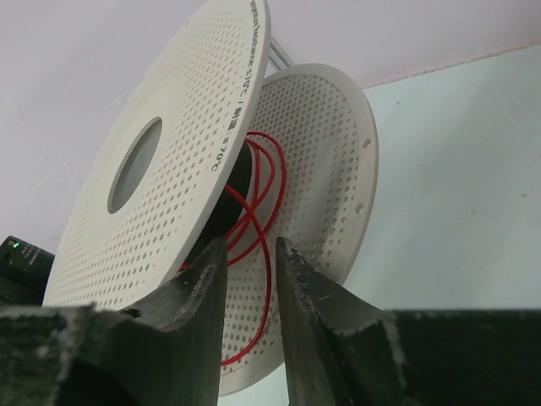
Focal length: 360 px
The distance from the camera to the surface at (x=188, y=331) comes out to 63 mm.
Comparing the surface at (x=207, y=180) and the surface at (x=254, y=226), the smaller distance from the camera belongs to the surface at (x=207, y=180).
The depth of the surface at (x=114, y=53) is 702 mm.
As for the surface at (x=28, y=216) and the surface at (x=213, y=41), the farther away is the surface at (x=28, y=216).
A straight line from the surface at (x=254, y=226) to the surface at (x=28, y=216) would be 635 mm long.
